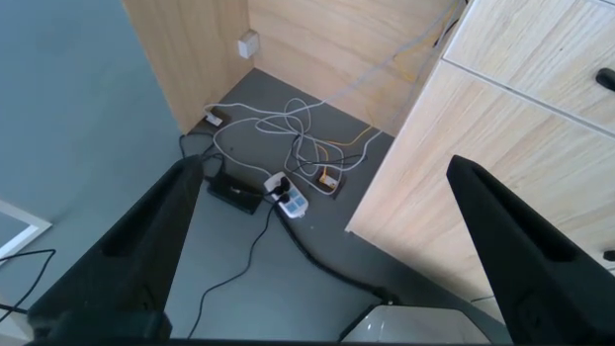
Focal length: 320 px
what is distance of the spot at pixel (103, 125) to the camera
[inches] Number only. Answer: 42.2
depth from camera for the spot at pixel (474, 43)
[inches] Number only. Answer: 15.8
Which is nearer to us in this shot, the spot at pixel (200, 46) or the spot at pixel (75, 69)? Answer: spot at pixel (200, 46)
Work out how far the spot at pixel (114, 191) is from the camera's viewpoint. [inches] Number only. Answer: 38.1
